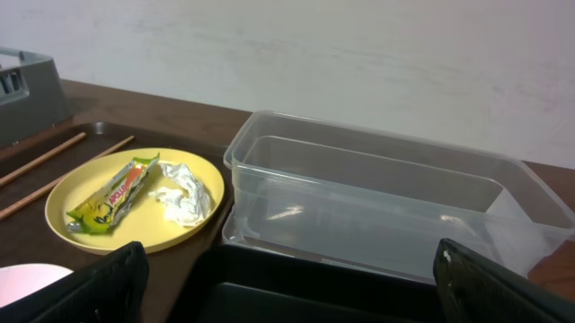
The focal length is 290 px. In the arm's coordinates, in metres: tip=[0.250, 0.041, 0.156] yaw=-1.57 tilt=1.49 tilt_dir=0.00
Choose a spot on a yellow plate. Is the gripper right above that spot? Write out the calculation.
Yellow plate: at (145, 228)
Spot straight below the gripper: below the image
Error right in the image ~ -0.138 m
Error up in the image ~ 0.166 m
Image right, in the arm's axes = (cos(yaw), sin(yaw)) = (cos(-1.57), sin(-1.57)) = (0.001, -1.000)
Image up, in the arm's axes = (-sin(yaw), cos(yaw)) = (1.000, 0.001)
Move = error right * image right + error up * image up = -0.138 * (0.001, -1.000) + 0.166 * (1.000, 0.001) = (0.166, 0.138) m
Target = tip + move = (0.250, 0.041) + (0.166, 0.138) = (0.416, 0.179) m
Length of the move = sqrt(0.166**2 + 0.138**2) = 0.216 m
Lined up (within 0.02 m)? 0.216 >= 0.02, so no
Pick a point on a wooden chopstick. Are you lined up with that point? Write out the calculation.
Wooden chopstick: at (21, 205)
Spot straight below the gripper: below the image
Error right in the image ~ -0.278 m
Error up in the image ~ 0.182 m
Image right, in the arm's axes = (cos(yaw), sin(yaw)) = (cos(-1.57), sin(-1.57)) = (0.001, -1.000)
Image up, in the arm's axes = (-sin(yaw), cos(yaw)) = (1.000, 0.001)
Move = error right * image right + error up * image up = -0.278 * (0.001, -1.000) + 0.182 * (1.000, 0.001) = (0.182, 0.278) m
Target = tip + move = (0.250, 0.041) + (0.182, 0.278) = (0.432, 0.319) m
Length of the move = sqrt(0.182**2 + 0.278**2) = 0.332 m
Lined up (within 0.02 m)? 0.332 >= 0.02, so no
